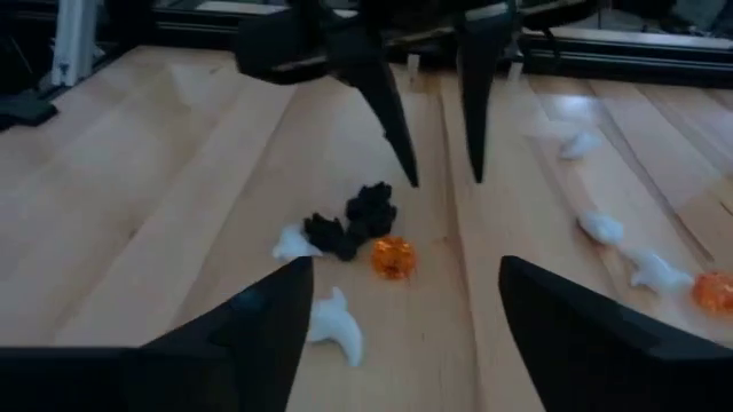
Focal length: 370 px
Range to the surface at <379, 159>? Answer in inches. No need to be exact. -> 11
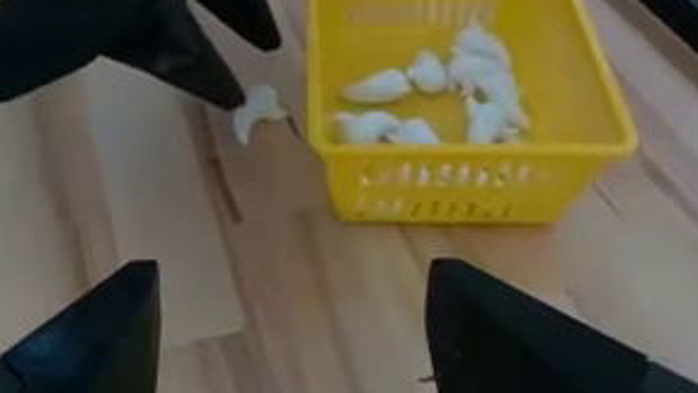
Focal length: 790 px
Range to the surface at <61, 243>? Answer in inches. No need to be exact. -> 12
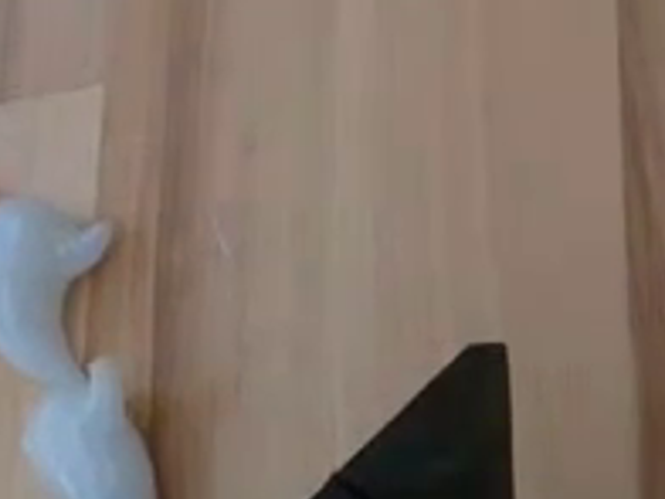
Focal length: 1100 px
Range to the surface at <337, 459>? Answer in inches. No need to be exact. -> 6
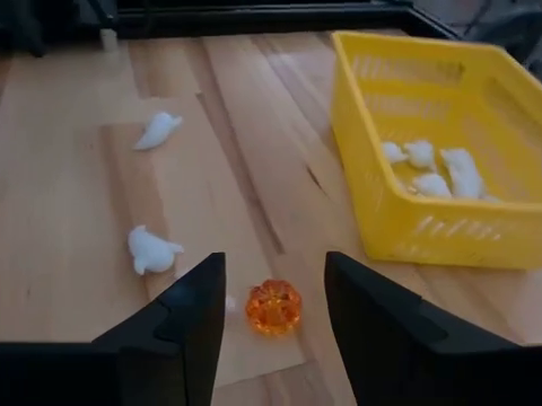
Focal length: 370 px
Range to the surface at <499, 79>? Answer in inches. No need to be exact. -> 9
